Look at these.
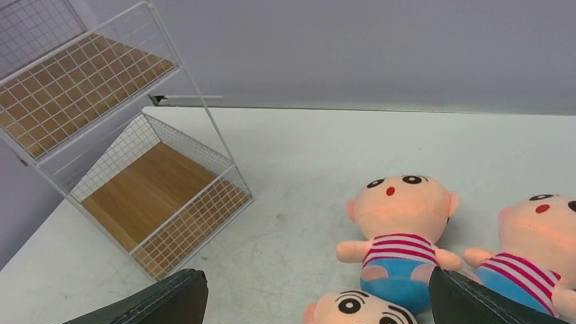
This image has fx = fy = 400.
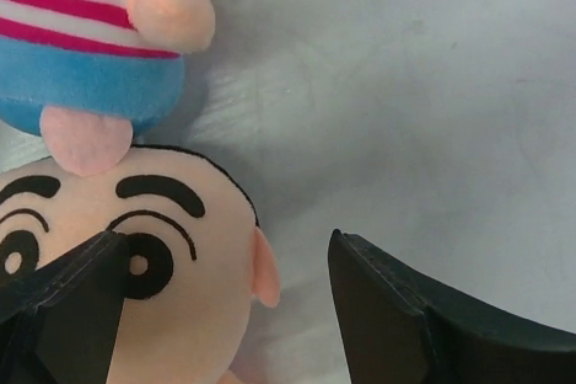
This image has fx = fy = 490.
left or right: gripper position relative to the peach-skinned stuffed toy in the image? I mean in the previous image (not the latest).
left
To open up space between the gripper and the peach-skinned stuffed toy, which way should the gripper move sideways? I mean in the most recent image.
right
